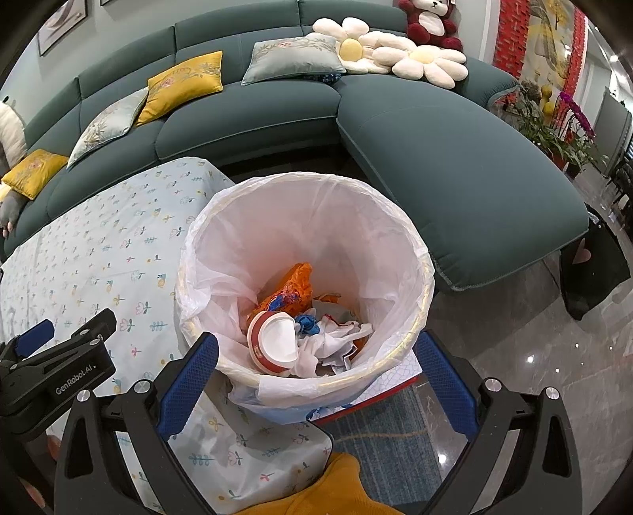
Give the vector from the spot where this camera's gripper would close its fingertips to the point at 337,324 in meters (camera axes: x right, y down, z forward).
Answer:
(0.028, 0.049, 0.230)

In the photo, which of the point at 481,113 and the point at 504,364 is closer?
the point at 504,364

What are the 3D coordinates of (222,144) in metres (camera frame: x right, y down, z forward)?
(-0.338, -0.432, 0.742)

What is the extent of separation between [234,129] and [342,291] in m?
0.680

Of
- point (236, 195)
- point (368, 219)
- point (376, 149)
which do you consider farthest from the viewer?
point (376, 149)

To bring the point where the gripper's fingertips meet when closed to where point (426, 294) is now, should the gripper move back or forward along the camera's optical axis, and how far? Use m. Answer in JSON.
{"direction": "forward", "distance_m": 0.067}

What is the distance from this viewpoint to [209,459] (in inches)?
5.53

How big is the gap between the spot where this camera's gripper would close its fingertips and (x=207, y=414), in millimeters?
139

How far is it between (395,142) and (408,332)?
0.495 meters

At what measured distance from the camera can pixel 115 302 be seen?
222 mm

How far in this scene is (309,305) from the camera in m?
0.390

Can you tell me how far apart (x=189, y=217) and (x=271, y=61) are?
2.962 feet

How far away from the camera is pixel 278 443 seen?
0.729ft

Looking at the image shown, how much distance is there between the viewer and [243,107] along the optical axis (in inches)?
27.48

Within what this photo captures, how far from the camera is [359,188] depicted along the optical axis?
27.9 centimetres

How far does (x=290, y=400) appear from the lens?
0.512ft

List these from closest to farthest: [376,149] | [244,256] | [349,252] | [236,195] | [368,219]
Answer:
[236,195] → [368,219] → [244,256] → [349,252] → [376,149]

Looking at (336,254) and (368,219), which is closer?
(368,219)

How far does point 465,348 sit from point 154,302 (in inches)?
29.87

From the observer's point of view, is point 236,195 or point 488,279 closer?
point 236,195

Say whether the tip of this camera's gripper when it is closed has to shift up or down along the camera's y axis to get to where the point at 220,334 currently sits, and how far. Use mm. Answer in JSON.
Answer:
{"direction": "down", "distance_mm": 29}

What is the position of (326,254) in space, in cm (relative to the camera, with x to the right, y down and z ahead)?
(1.3, -1.8, 38.3)

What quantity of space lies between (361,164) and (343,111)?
23.3 centimetres

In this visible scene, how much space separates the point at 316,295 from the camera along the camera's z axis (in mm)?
438

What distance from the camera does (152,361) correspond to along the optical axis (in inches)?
7.28

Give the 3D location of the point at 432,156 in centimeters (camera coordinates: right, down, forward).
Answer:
(25.1, -24.2, 45.8)

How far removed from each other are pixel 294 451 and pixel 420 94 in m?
1.041
